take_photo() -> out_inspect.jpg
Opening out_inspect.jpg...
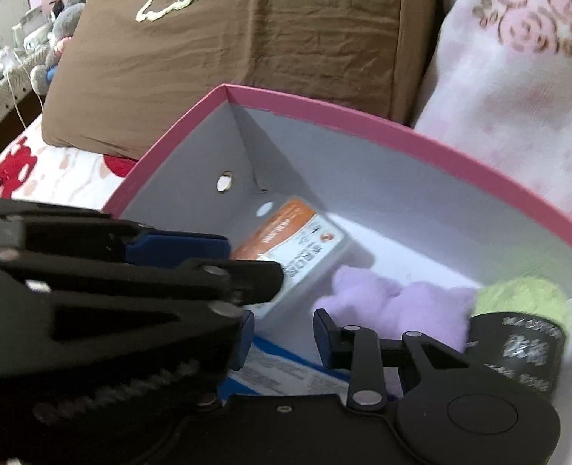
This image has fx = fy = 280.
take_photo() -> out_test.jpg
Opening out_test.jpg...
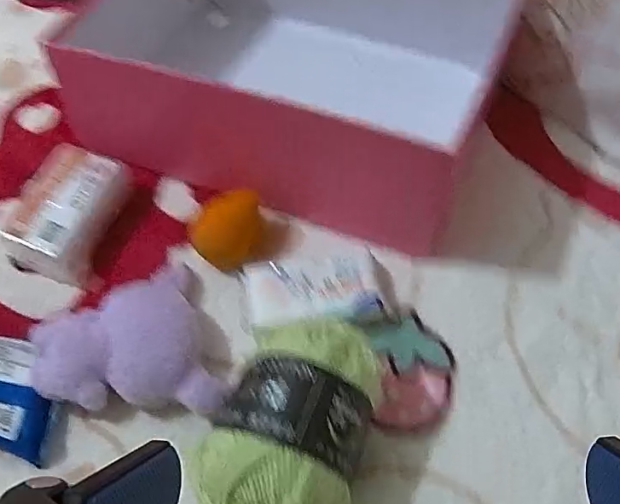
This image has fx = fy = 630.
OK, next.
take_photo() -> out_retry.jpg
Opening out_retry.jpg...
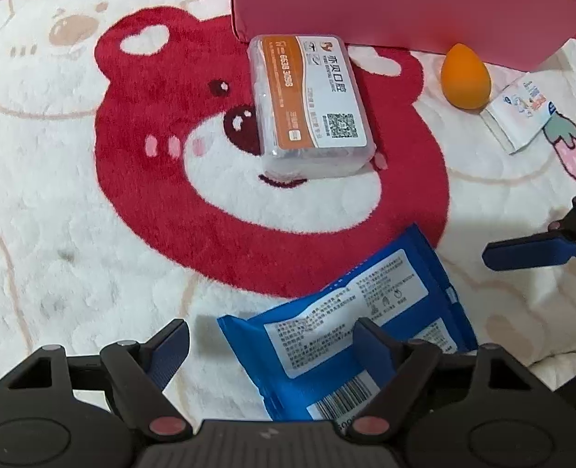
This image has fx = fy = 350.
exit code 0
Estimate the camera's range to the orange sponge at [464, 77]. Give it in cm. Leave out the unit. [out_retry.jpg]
19.9
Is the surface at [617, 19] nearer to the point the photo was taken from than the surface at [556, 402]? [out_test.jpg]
no
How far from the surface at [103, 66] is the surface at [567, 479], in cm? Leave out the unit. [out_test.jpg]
37.0
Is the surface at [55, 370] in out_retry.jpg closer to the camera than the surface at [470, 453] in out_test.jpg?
yes
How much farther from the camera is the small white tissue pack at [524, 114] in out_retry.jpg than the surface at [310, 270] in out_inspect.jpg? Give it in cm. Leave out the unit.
3.8
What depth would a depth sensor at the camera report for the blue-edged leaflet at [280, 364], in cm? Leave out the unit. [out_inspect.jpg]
15.8
